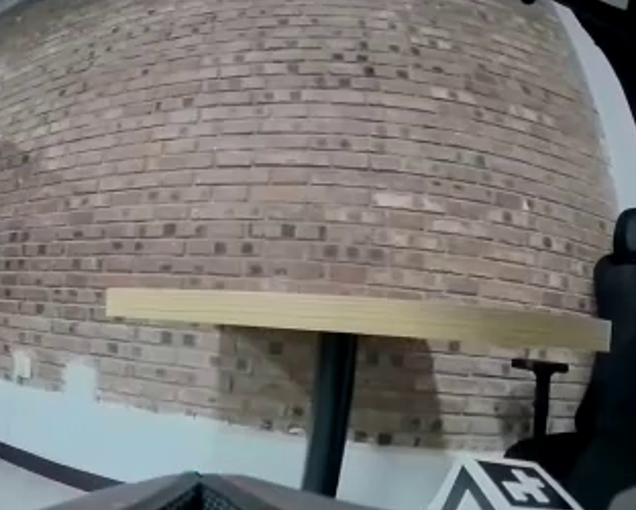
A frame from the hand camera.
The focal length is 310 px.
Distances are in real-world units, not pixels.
Between pixel (174, 247) and pixel (70, 266), the distance is 0.421 m.
Relative to the camera, pixel (337, 268) sits at a depth of 0.976 m.
The straight-line distance between pixel (188, 219) and pixel (282, 370) is 0.571 m.
In this image, the depth of pixel (70, 260) is roughly 0.878 m.
The range from the camera to pixel (282, 370) is 0.905 m.
The scene depth at pixel (70, 266) is 0.874 m.
In this image, the depth of pixel (319, 298) is roughly 0.311 m.
Along the camera's viewing axis, pixel (188, 219) is 0.952 m out.
